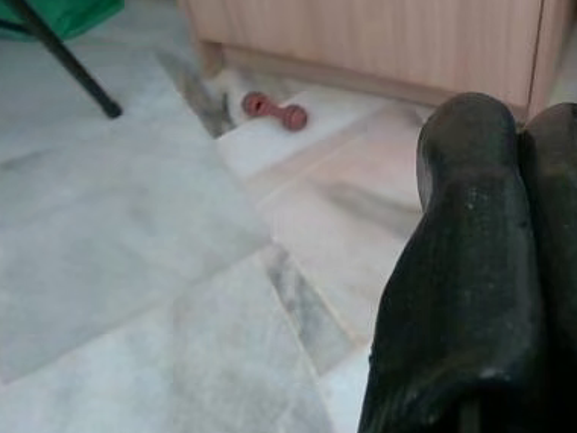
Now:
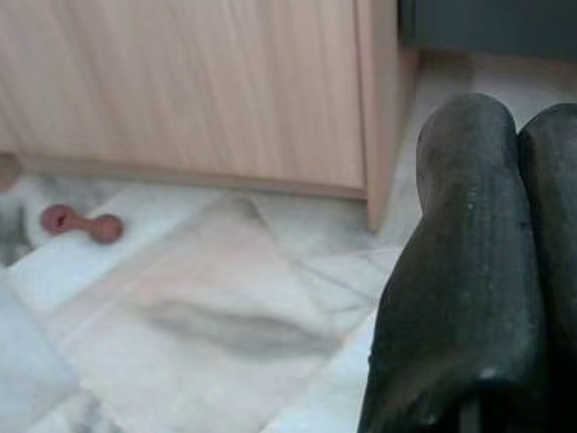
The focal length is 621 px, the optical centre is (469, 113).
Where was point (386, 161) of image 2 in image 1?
[547, 86]
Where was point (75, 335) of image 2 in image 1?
[267, 199]
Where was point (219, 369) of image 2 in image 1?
[385, 246]
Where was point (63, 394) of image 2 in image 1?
[258, 243]
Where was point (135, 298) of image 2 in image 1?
[316, 178]
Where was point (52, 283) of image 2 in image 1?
[250, 156]
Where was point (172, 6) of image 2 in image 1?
out of view
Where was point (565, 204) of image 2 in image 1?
on the gripper
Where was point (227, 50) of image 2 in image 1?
out of view
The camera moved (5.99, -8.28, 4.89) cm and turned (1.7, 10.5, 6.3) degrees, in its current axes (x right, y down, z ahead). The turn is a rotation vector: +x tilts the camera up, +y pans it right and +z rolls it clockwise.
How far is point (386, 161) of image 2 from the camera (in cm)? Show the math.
Same point in image 1: (547, 86)
Lens distortion: small
Without the rotation = (547, 86) rotated by (-1.7, -10.5, -6.3) degrees = (431, 102)
Disparity in y = 102 - 161 = -59 px
Pixels from centre = 102 - 113 = -11 px
Depth = (focal length × move down - pixels from centre × move ahead) / disparity = (621 × (-8.28) - (-11) × 4.89) / (-59) = (-5141.88 - (-53.79)) / (-59) = -5088.09 / (-59) = 86.2 cm
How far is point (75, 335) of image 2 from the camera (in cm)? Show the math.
Same point in image 1: (267, 199)
Lens distortion: small
Without the rotation = (267, 199) rotated by (-1.7, -10.5, -6.3) degrees = (143, 256)
Disparity in y = 256 - 335 = -79 px
Pixels from centre = 256 - 113 = 143 px
Depth = (focal length × move down - pixels from centre × move ahead) / disparity = (621 × (-8.28) - 143 × 4.89) / (-79) = (-5141.88 - 699.27) / (-79) = -5841.15 / (-79) = 73.9 cm
